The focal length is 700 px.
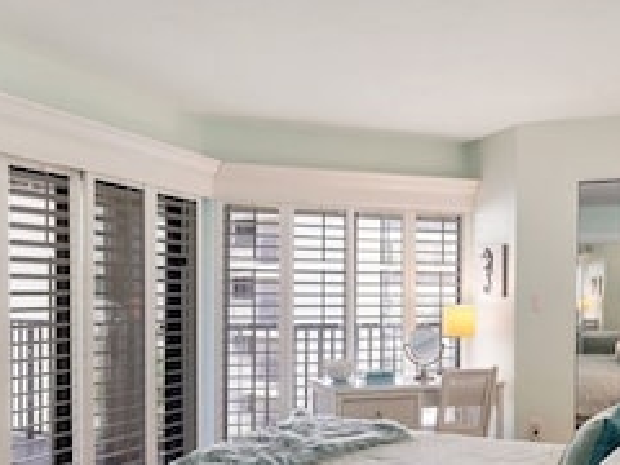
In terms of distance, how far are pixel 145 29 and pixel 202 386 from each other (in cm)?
229

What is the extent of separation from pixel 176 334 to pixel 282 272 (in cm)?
87

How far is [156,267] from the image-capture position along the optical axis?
4.09 m

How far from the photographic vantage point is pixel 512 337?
15.2ft

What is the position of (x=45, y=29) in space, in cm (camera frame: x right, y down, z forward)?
(-114, -85, 311)

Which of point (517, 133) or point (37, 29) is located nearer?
point (37, 29)

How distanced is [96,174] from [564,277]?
2969 millimetres

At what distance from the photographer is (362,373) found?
480 centimetres

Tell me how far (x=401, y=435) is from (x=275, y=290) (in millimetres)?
2047

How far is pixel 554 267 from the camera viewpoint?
4563 millimetres

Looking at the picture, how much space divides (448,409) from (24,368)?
7.90 feet

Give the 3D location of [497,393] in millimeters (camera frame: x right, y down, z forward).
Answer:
(1269, 1108, 4603)

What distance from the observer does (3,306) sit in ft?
10.1

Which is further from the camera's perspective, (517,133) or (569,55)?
(517,133)

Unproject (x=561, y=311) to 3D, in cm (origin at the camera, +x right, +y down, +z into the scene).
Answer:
(166, 54, 453)

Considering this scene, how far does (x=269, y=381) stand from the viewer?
15.3 feet

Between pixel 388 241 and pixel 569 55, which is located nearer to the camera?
pixel 569 55

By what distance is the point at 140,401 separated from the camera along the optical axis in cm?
390

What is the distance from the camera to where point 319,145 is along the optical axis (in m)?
4.98

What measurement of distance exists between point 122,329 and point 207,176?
3.91ft

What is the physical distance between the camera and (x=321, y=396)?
4397mm
